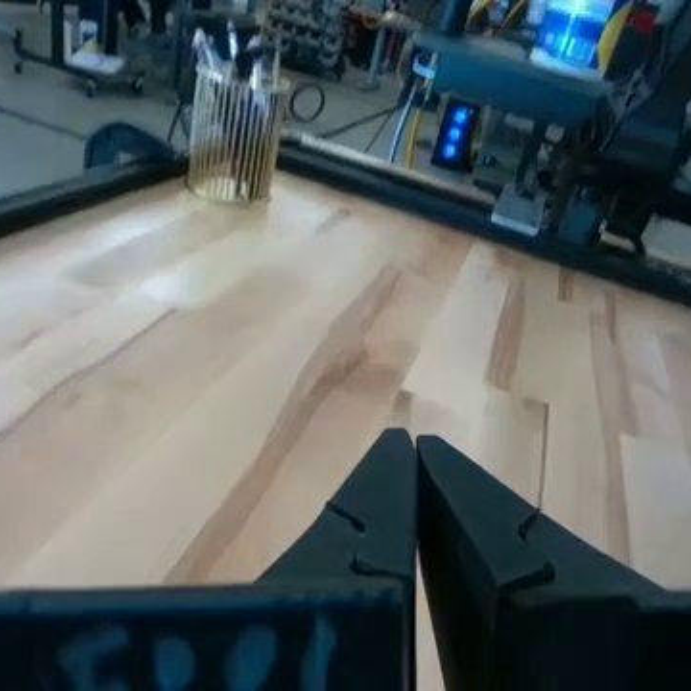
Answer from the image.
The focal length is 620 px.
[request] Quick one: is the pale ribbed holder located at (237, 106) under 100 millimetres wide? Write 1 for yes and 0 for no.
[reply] 1
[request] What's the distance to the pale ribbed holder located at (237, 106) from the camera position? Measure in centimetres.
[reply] 52 centimetres
